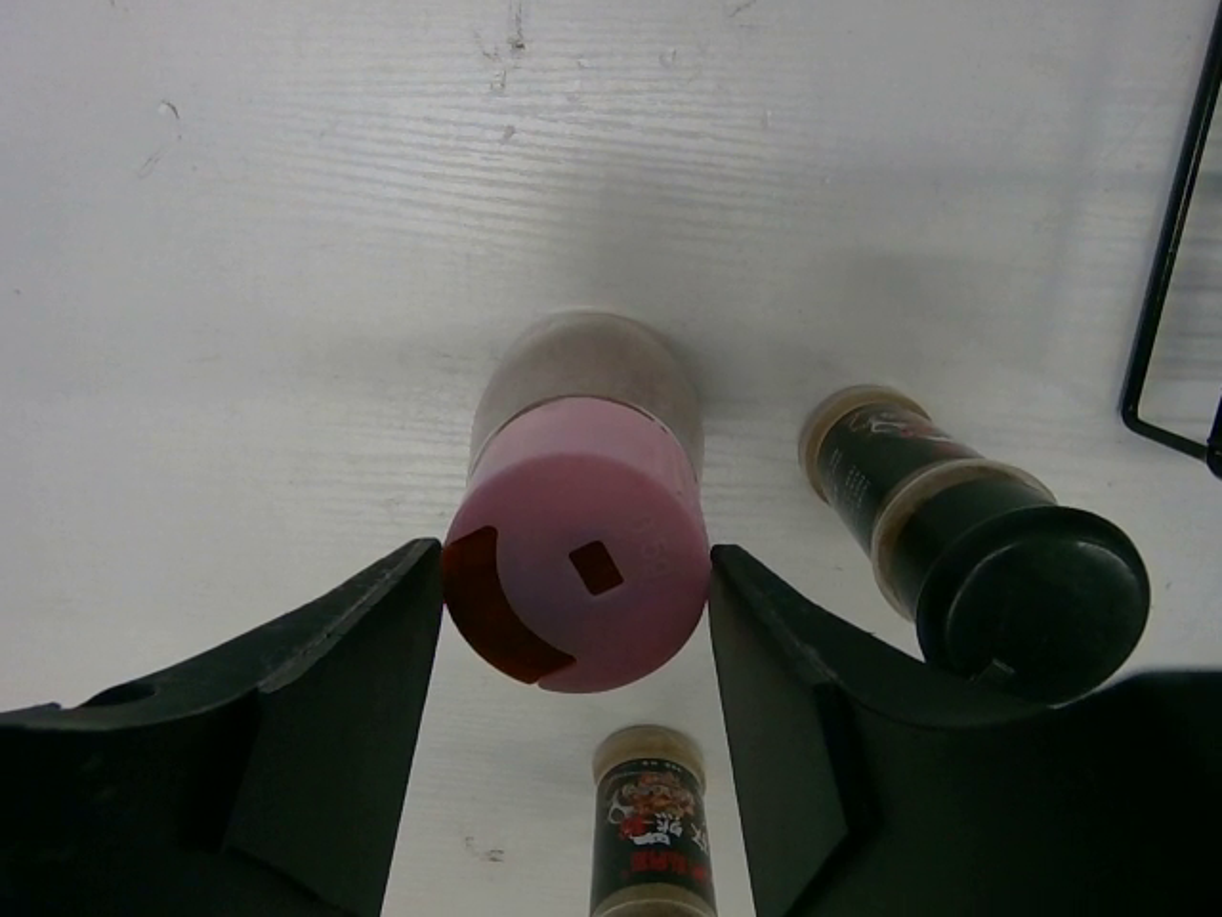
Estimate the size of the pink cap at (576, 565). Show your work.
True size ≈ 5.2 cm
Endpoints: (576, 398), (576, 690)
Size in the image = 690 - 398 = 292 px
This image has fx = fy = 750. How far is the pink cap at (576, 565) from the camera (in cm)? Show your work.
Depth = focal length * true size / size in the image = 750 * 5.2 / 292 = 13.4 cm
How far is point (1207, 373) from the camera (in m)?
0.219
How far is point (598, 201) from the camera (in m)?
0.206
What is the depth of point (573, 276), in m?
0.212
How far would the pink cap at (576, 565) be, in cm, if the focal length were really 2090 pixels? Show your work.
Depth = focal length * true size / size in the image = 2090 * 5.2 / 292 = 37.2 cm
